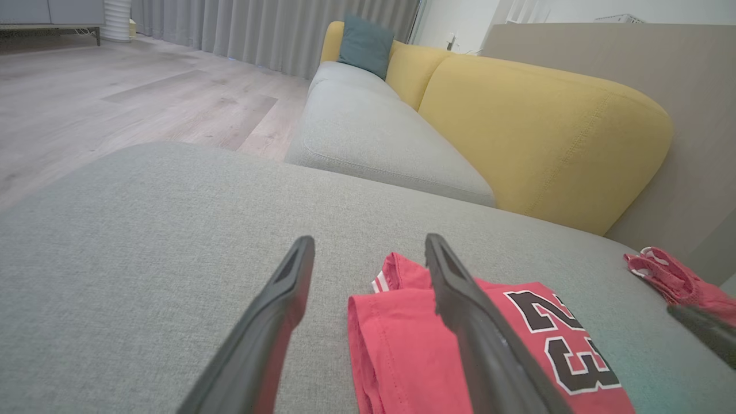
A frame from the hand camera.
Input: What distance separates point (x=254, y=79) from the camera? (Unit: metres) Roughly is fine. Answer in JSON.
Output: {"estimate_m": 2.61}
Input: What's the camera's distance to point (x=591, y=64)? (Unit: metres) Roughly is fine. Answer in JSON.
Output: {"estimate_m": 0.96}
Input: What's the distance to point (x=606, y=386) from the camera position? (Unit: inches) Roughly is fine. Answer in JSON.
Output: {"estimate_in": 8}
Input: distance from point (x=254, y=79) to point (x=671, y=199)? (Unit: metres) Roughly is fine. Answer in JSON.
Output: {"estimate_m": 2.95}
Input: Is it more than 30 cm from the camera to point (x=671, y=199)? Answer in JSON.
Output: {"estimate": true}
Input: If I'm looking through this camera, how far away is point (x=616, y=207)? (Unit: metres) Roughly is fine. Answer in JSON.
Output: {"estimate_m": 0.73}
